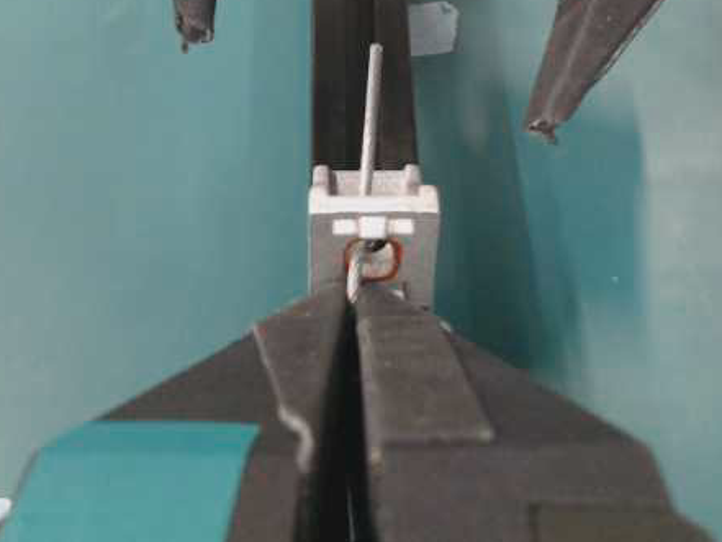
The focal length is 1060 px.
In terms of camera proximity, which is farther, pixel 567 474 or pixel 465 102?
pixel 465 102

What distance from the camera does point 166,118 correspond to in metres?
0.23

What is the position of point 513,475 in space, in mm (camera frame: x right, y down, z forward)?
(11, 15, 76)

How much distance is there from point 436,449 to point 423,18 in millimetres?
186

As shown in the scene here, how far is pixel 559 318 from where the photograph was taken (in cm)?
21.2

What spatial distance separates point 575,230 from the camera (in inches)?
8.79

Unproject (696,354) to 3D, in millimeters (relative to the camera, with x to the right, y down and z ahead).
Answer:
(66, 16, 210)

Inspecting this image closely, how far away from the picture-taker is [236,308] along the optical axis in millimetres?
207

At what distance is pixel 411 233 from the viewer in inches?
6.64

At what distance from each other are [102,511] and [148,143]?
166mm

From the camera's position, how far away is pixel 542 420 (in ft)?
0.28

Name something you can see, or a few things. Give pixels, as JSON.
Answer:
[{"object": "wire", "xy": [372, 115]}]

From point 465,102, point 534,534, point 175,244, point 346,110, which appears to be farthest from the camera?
point 465,102

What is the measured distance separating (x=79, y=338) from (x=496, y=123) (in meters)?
0.10

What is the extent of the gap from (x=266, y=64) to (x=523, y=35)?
0.06m

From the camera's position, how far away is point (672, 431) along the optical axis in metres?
0.20

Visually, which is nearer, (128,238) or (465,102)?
(128,238)

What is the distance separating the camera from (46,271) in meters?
0.21
